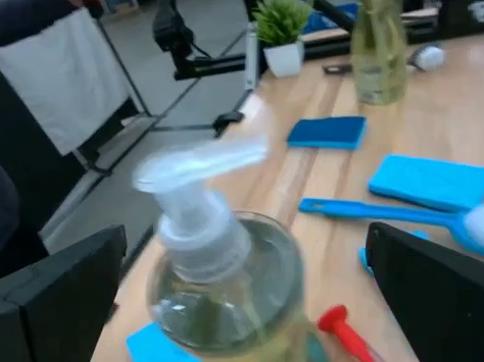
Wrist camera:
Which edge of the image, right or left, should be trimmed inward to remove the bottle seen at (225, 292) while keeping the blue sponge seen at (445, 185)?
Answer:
left
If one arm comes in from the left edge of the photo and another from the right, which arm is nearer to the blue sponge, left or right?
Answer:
right
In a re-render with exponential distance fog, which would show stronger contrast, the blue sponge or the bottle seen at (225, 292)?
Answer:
the bottle
